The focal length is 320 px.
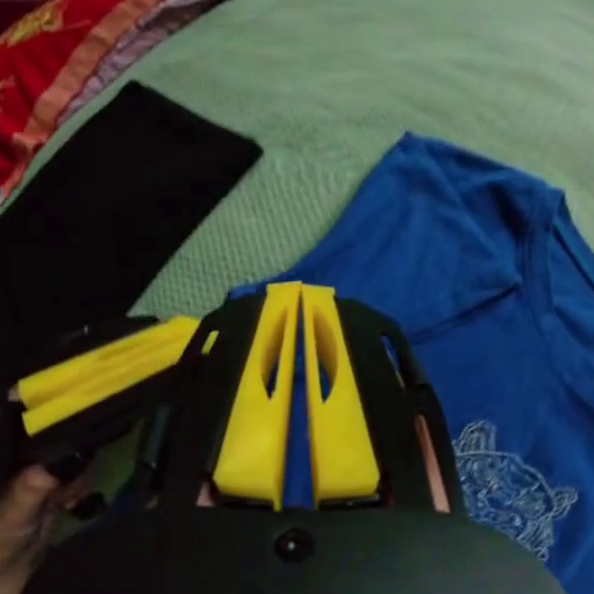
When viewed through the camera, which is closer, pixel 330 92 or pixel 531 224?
pixel 531 224

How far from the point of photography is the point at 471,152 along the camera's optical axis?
0.849ft

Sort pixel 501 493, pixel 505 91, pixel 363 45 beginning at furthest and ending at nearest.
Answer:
1. pixel 363 45
2. pixel 505 91
3. pixel 501 493

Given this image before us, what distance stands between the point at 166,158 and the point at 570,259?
1.364 feet

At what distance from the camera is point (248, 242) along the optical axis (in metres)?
0.289

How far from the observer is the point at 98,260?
312 millimetres

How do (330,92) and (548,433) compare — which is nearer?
(548,433)

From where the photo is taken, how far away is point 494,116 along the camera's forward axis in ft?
0.923

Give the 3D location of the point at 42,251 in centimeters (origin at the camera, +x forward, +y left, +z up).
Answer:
(33.3, 31.7, 5.6)

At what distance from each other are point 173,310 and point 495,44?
532mm

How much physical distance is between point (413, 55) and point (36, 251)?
1.765 ft

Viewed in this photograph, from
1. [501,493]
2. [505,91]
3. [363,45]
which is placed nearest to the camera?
[501,493]

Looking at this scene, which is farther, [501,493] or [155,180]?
[155,180]

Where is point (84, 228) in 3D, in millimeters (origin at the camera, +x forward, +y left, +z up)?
(326, 246, 78)

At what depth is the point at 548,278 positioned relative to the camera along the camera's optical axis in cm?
22.1

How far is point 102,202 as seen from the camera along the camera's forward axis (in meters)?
0.329

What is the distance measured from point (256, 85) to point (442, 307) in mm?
342

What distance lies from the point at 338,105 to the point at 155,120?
0.227 metres

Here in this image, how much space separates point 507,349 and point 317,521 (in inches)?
9.25

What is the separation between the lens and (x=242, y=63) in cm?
38.2

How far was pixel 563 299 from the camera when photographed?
0.216 m

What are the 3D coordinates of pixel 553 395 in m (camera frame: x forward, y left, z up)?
(0.202, -0.203, -0.079)

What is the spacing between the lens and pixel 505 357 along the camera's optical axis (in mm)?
219
